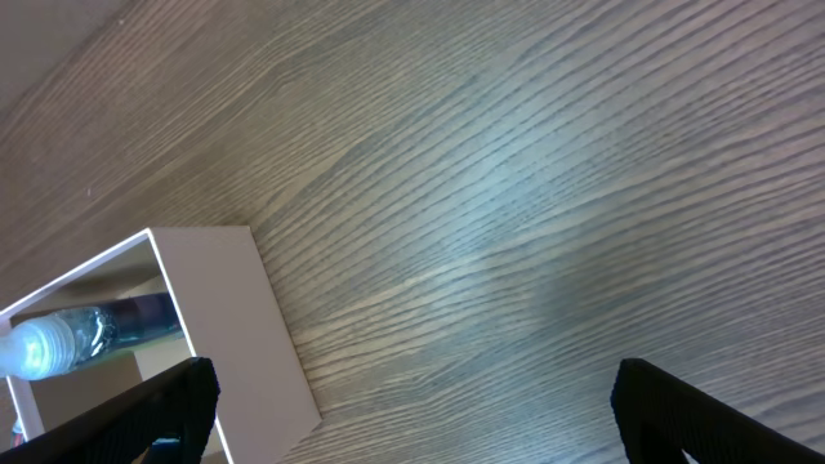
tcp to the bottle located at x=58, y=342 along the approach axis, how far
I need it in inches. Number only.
6.1
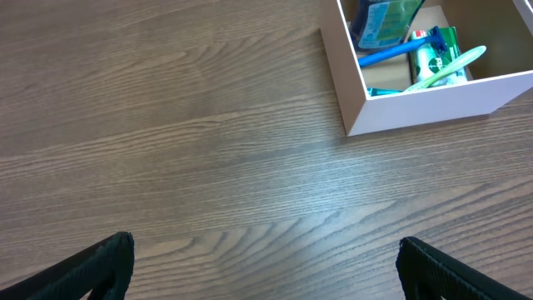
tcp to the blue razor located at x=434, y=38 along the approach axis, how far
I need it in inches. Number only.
11.9
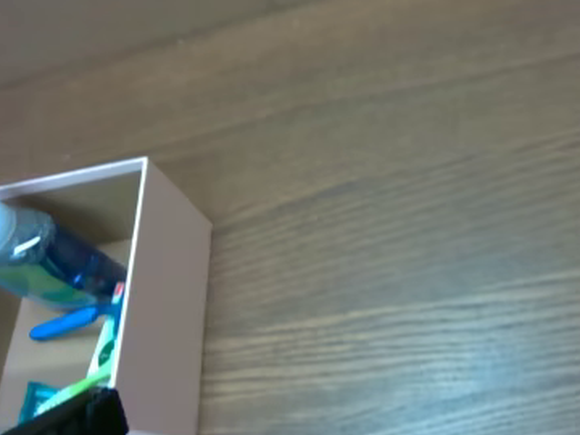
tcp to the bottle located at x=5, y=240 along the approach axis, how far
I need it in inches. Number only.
9.6
